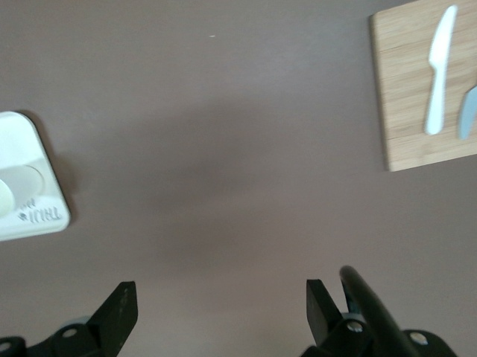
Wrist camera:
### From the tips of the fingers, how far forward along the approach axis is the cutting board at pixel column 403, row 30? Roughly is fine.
Close to 27 cm.

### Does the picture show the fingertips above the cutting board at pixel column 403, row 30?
No.

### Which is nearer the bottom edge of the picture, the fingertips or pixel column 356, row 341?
Pixel column 356, row 341 is nearer the bottom of the picture than the fingertips.

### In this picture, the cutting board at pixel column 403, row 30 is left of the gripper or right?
right

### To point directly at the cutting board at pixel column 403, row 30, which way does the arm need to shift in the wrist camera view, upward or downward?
Up.

